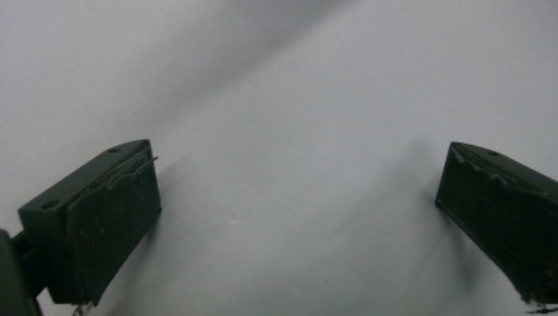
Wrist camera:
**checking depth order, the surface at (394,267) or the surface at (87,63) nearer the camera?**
That would be the surface at (394,267).

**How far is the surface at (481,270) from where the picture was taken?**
9.1 cm, roughly.

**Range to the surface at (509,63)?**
Roughly 12.4 cm from the viewpoint.

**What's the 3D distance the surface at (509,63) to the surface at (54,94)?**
It's about 19.1 cm.

